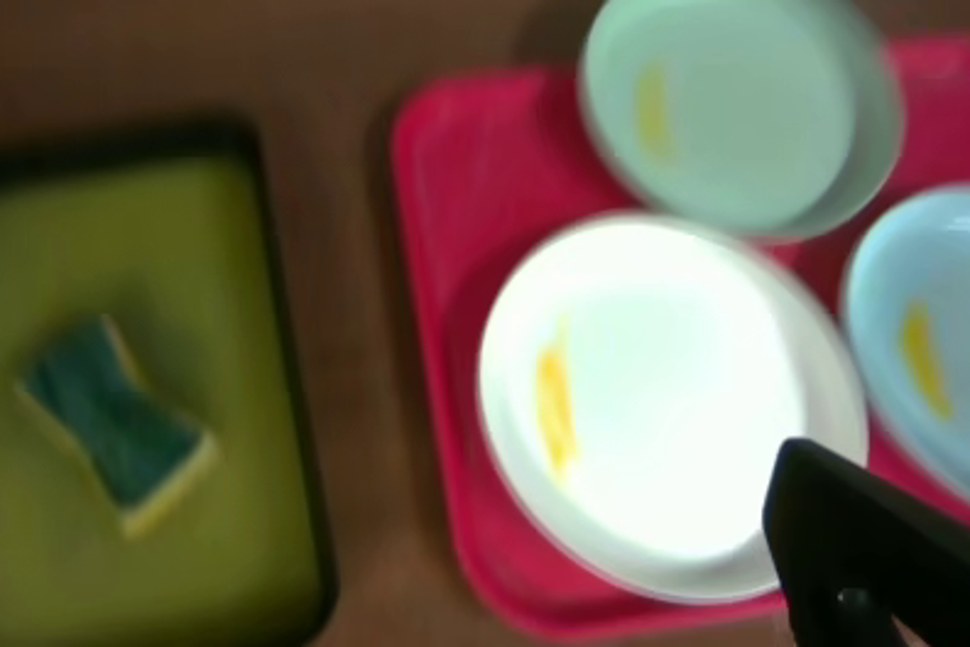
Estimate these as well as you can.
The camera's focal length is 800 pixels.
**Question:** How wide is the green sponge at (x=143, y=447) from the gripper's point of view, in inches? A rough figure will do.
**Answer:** 2in

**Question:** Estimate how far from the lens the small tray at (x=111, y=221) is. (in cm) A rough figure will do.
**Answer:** Looks like 45cm.

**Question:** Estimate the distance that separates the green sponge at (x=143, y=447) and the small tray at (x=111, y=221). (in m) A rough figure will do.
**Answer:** Around 0.14m.

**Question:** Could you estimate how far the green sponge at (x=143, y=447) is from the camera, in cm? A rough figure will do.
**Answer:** Somewhere near 36cm.

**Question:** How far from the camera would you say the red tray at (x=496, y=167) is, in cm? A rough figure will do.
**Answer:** Maybe 47cm.

